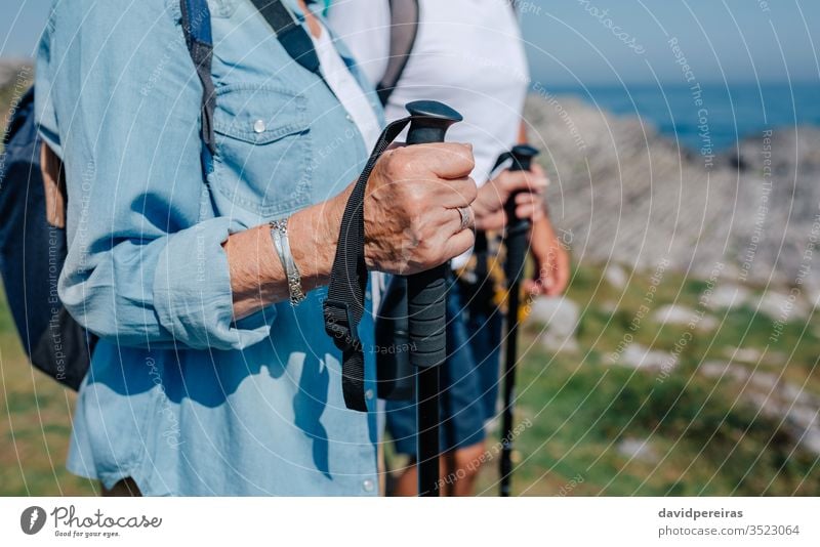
Looking through the camera, the trekking pole at (428, 316) is about 80.6 cm away.
Looking through the camera, the white t-shirt at (354, 113) is about 87.3 cm away.
Looking through the camera, the blue shorts at (459, 377) is about 121.2 cm away.
Looking through the camera, the shirt pocket at (262, 148) is about 80.7 cm away.
